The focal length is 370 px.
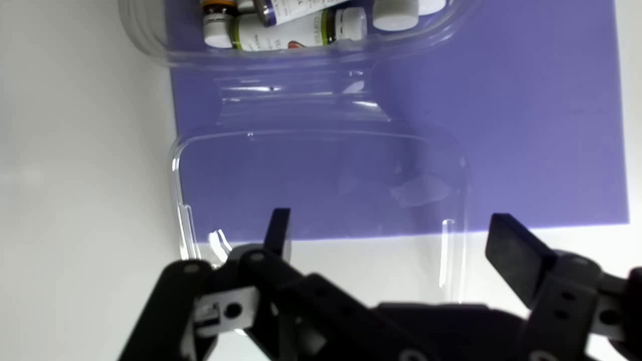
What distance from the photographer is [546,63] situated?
19.5 cm

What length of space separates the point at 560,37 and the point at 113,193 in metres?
0.31

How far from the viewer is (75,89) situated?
29.1cm

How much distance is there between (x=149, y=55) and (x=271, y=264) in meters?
0.22

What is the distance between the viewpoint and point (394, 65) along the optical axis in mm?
218

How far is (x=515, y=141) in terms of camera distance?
0.20 metres

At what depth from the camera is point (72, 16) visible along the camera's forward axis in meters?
0.29

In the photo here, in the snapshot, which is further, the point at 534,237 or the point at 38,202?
the point at 38,202

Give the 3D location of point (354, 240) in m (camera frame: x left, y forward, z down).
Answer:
(-0.020, 0.233, 0.037)

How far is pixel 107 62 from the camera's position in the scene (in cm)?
28.0

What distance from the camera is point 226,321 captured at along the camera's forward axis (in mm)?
114

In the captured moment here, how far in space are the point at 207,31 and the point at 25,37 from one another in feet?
0.63

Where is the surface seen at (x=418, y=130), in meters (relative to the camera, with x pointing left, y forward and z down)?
(-0.056, 0.216, -0.031)

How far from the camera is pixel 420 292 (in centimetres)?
22.3

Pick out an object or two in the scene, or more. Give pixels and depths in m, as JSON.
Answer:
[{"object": "lid", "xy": [331, 200], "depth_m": 0.235}]

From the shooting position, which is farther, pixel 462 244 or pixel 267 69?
pixel 267 69

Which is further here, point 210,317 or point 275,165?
point 275,165

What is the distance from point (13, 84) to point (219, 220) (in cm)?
22.3
